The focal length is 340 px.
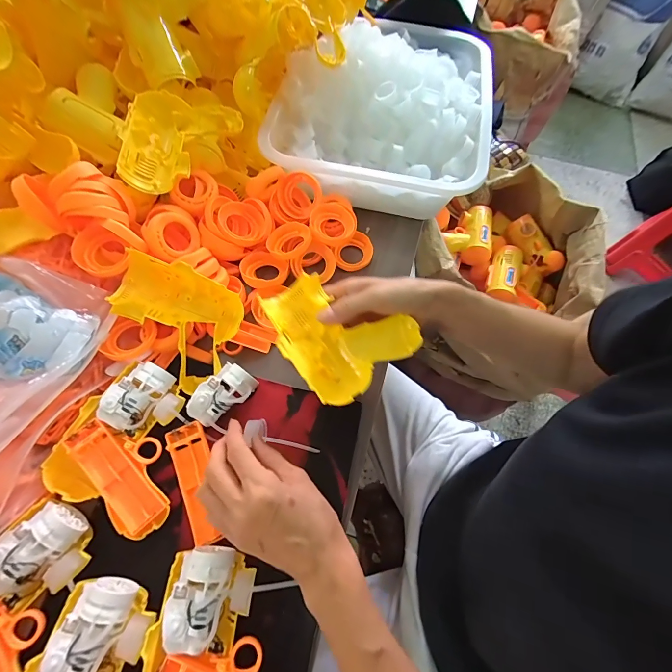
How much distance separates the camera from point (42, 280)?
1.094 feet

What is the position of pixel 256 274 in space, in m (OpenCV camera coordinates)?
(-0.105, -0.081, 0.444)

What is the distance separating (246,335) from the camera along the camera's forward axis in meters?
0.40

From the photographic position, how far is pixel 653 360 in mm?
219

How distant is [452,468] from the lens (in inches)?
17.27

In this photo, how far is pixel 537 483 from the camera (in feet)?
0.80

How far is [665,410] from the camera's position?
197mm

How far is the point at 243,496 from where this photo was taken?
0.26 meters

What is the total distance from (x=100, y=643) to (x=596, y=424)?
0.40 metres

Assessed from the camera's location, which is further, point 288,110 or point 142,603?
point 288,110

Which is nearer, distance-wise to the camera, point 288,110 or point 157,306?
point 157,306

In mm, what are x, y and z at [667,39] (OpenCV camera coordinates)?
(1490, -1329, 1504)

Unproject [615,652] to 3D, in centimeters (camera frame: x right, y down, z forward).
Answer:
(13.6, 15.4, 16.3)

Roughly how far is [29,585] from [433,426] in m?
0.46

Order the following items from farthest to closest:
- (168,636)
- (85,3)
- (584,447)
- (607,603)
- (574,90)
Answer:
(574,90), (85,3), (168,636), (584,447), (607,603)

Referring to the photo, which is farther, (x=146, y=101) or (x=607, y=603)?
(x=146, y=101)

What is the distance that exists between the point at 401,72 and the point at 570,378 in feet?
1.51

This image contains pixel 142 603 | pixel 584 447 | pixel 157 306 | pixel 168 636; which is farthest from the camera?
pixel 157 306

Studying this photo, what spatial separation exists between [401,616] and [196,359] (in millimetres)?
376

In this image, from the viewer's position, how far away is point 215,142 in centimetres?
42.1

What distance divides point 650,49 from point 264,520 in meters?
2.50

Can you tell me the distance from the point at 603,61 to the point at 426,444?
2177 millimetres

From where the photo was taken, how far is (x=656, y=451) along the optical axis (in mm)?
191
